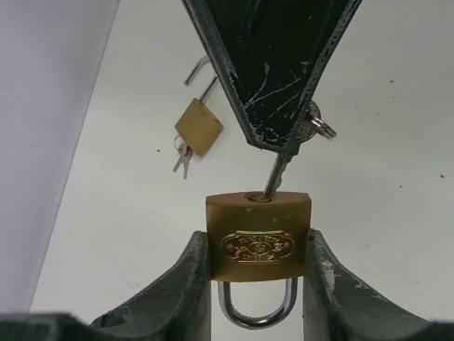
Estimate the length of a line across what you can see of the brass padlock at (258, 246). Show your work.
Real size ≈ 3.2 cm
Edge pixels: (258, 192), (258, 280)
Size in pixels = 280 - 192 = 88 px
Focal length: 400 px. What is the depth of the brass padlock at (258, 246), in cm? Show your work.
Depth = focal length × real size / size in pixels = 400 × 3.2 / 88 = 14.5 cm
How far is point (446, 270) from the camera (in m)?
0.354
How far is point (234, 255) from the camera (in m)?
0.141
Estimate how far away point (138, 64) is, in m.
0.651
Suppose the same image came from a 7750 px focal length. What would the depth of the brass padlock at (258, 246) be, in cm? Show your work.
Depth = focal length × real size / size in pixels = 7750 × 3.2 / 88 = 281.8 cm
